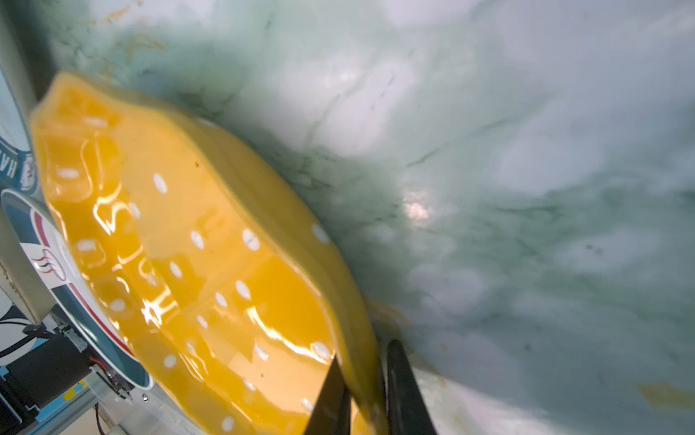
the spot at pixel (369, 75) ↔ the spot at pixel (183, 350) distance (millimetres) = 177
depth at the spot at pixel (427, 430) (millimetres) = 65
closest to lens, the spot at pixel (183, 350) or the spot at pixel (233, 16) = spot at pixel (233, 16)
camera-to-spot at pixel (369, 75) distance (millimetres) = 63
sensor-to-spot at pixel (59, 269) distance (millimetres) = 253
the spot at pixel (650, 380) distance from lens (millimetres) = 61
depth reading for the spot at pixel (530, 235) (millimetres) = 61
